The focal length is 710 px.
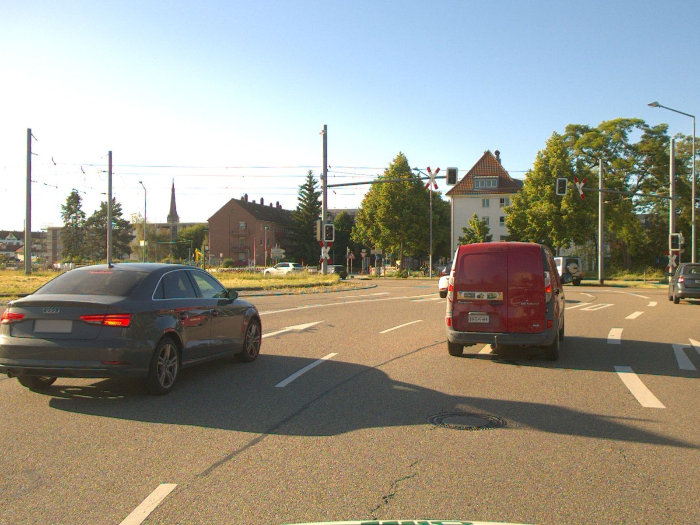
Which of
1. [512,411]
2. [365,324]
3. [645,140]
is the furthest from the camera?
[645,140]

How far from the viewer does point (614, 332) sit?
14.7 meters

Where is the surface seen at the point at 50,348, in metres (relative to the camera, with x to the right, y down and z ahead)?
(-2.84, 0.77, 6.83)

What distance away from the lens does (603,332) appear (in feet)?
48.4

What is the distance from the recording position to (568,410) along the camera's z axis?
7272 millimetres

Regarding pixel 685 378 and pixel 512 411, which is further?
pixel 685 378

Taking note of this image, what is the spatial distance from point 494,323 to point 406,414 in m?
3.60

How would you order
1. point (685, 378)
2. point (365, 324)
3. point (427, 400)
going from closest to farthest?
point (427, 400), point (685, 378), point (365, 324)

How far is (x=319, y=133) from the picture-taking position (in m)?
41.2

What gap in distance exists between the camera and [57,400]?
25.4 feet

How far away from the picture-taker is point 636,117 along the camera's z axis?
61.3 m

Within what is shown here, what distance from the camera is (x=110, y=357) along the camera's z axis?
692 cm

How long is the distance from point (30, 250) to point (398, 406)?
134ft

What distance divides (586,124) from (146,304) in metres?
62.1

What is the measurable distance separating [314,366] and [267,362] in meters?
0.82

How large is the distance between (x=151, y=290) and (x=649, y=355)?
7.94 m

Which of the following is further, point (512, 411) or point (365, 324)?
point (365, 324)

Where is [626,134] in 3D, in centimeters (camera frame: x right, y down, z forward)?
(2359, -1043, 5929)

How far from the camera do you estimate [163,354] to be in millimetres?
7906

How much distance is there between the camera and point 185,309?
827 centimetres

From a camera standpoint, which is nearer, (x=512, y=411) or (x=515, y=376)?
(x=512, y=411)

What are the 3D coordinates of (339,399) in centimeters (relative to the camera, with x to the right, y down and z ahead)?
(-11, 145, 786)

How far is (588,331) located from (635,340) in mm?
1763
